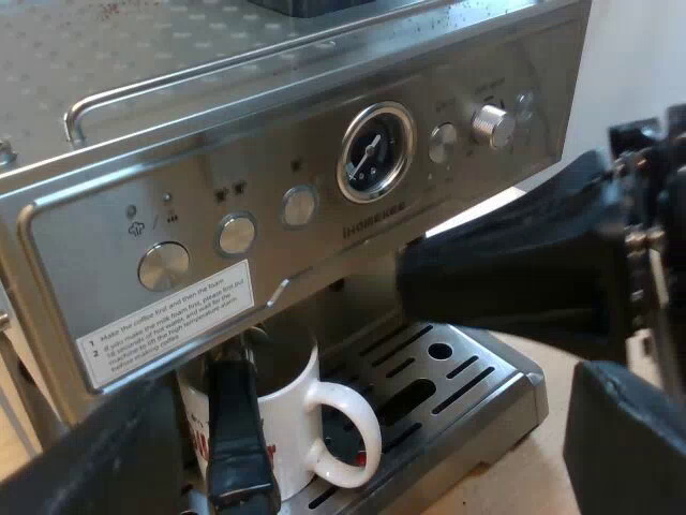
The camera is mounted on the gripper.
1. need distance the white mug seen at (295, 413) to the pressure gauge seen at (376, 151)
Roughly is fine. Reply in plain English.
The white mug seen at (295, 413) and the pressure gauge seen at (376, 151) are 0.16 metres apart.
2. Please report the distance between the lens and the pressure gauge seen at (376, 151). Roughly is fine. Reply in plain English.
The estimated depth of the pressure gauge seen at (376, 151) from the camera is 0.28 metres.
3. Measure the point at (640, 268) to the point at (576, 431), straight line. Roughly is fine. Reply in plain English.
The distance separating the point at (640, 268) and the point at (576, 431) is roughly 0.08 metres.
